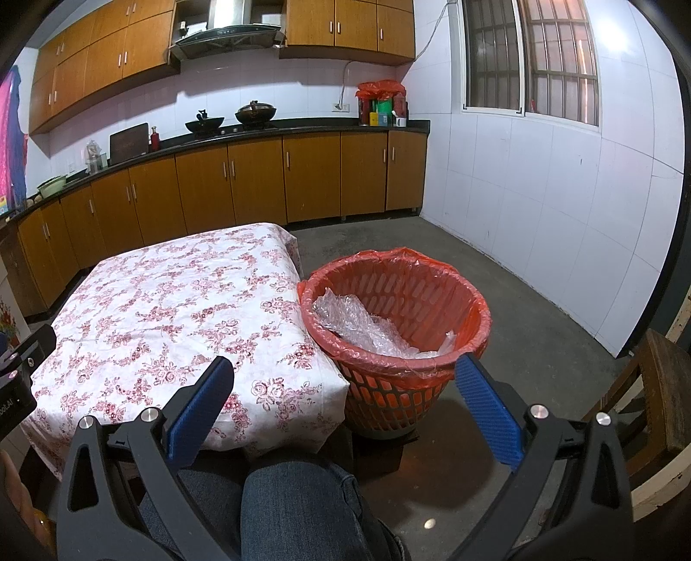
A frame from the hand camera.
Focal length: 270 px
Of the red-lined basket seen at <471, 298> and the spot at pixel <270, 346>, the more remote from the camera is the red-lined basket seen at <471, 298>.
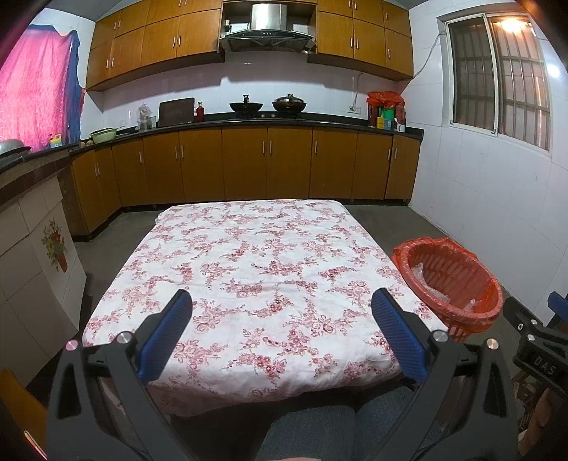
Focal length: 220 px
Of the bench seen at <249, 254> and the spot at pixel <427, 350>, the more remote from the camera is the bench seen at <249, 254>.
